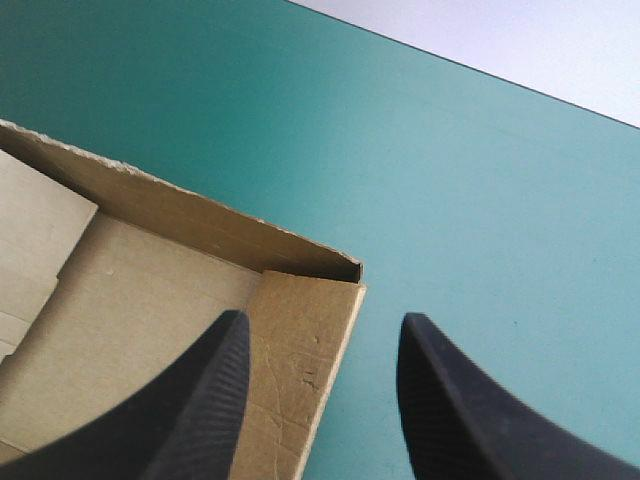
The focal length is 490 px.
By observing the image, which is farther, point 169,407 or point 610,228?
point 610,228

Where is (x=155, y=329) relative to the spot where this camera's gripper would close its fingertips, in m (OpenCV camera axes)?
(-0.117, 0.048, 0.229)

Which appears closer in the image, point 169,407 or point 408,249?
point 169,407

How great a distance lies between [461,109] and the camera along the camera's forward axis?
44.5 cm

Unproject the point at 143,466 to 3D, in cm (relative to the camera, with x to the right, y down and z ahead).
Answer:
(-2.1, 3.0, 6.0)

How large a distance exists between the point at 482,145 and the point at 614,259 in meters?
0.140

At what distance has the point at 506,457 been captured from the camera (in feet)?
0.212

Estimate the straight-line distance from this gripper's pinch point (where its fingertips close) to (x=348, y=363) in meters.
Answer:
0.263

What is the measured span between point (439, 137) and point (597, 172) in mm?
137

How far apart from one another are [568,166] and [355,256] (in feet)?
0.665

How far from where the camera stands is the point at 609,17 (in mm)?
480

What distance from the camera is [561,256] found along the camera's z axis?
0.403m

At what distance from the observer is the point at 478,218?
0.412m

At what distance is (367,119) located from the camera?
0.438 metres

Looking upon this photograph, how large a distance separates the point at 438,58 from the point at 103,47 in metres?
0.307

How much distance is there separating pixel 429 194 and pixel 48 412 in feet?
1.048

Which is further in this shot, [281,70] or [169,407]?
[281,70]

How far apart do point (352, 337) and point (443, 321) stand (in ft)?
0.236

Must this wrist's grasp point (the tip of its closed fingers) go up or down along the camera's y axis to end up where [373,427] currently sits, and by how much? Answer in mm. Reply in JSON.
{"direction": "down", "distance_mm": 120}

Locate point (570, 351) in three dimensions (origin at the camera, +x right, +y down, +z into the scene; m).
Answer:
(0.191, 0.102, 0.379)

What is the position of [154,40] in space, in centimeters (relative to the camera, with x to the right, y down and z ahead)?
(-15.1, -16.2, 45.8)

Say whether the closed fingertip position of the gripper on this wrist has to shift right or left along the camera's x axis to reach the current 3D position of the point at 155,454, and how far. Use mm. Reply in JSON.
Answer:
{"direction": "left", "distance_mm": 22}

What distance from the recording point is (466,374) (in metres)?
0.090

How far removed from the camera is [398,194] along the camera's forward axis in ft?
1.368

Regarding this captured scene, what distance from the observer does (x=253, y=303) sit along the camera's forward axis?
0.342 metres
